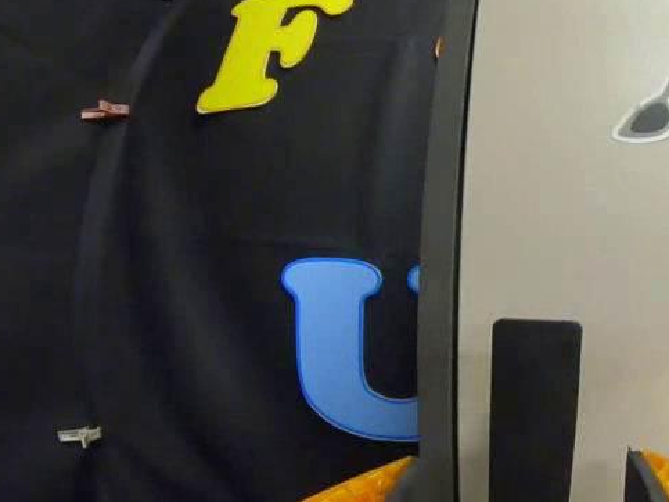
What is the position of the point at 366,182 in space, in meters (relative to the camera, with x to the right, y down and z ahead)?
(0.044, -0.117, 0.679)

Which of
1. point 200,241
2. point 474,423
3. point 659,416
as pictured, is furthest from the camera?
point 200,241

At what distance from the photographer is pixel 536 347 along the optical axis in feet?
0.52

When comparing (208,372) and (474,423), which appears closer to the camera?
(474,423)

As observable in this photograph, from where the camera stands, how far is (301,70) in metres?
0.75

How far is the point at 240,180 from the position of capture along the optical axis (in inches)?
29.73

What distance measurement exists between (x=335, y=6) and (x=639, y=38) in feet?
2.45

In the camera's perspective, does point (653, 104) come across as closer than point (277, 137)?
Yes

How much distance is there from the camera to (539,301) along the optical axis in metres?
0.16

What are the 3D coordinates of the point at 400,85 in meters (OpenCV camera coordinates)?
(0.087, -0.301, 0.683)

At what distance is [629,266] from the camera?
144mm

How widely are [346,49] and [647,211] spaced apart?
70.6 cm

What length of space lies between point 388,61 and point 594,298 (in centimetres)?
66.5

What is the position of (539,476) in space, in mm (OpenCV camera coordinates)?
(75, 108, 151)

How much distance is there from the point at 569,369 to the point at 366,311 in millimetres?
507

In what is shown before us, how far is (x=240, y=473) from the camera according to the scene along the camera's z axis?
0.71 meters

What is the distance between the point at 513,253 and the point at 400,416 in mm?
525

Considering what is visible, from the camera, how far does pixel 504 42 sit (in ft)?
0.59

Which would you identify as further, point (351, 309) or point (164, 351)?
point (164, 351)

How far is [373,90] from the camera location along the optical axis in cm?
69.7

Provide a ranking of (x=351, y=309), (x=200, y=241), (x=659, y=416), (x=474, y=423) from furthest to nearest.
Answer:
(x=200, y=241) > (x=351, y=309) > (x=474, y=423) > (x=659, y=416)

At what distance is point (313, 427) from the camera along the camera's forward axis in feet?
2.18

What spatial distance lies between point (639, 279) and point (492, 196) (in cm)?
7.1
